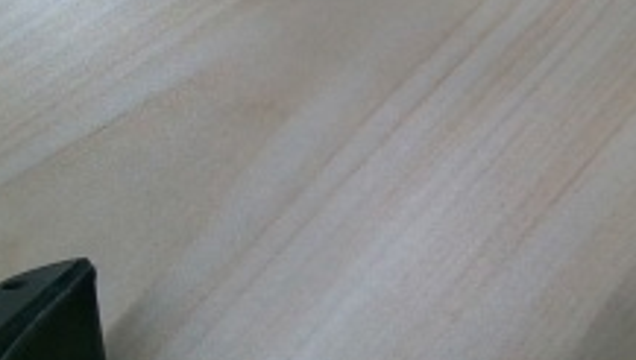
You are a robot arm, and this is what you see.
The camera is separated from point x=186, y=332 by 0.11 m.
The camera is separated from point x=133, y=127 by 0.13 m.
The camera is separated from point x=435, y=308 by 0.11 m.
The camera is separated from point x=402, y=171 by 0.13 m.
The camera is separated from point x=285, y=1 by 0.15 m.
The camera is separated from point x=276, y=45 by 0.14 m.
